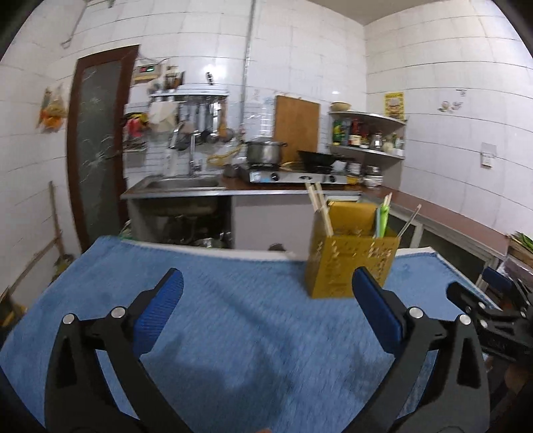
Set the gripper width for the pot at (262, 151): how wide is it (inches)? Approximately 9.0 inches
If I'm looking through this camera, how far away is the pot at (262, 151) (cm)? Approximately 125.7 centimeters
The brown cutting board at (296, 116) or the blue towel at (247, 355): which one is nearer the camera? The blue towel
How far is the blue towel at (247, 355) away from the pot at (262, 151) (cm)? Approximately 118.3 centimeters
